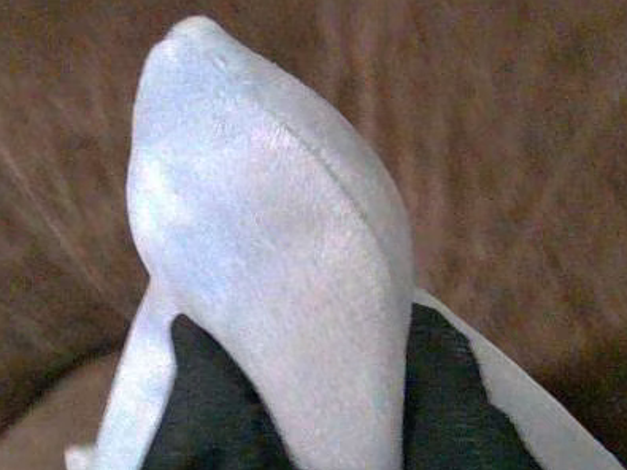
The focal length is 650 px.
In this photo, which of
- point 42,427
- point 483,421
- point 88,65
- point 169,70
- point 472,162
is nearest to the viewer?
point 483,421

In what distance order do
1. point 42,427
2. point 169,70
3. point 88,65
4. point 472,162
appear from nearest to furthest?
1. point 169,70
2. point 472,162
3. point 88,65
4. point 42,427

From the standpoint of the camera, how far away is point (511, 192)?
1.056ft

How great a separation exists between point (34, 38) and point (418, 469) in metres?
0.450

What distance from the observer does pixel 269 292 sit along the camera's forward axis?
0.220 feet

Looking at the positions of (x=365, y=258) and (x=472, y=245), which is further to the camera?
(x=472, y=245)

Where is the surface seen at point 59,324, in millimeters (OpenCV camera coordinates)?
(-232, 82, 572)

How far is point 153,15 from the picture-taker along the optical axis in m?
0.402

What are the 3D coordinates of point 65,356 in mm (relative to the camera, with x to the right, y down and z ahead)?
(-240, 118, 605)

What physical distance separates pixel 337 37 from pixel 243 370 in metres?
0.315

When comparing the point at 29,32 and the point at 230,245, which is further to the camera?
the point at 29,32

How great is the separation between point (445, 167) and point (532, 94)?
5.6 centimetres

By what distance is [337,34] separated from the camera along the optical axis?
0.357 m

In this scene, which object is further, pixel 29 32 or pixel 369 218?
pixel 29 32

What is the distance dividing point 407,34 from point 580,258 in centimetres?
13.8

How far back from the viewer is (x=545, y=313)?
0.323 metres

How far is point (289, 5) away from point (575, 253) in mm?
200

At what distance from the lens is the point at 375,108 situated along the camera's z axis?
0.357m

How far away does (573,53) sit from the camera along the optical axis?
0.969ft

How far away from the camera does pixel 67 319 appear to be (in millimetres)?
571

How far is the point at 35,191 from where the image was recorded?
486 millimetres

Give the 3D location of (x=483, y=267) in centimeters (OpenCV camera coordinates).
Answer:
(8.9, 1.8, 34.7)
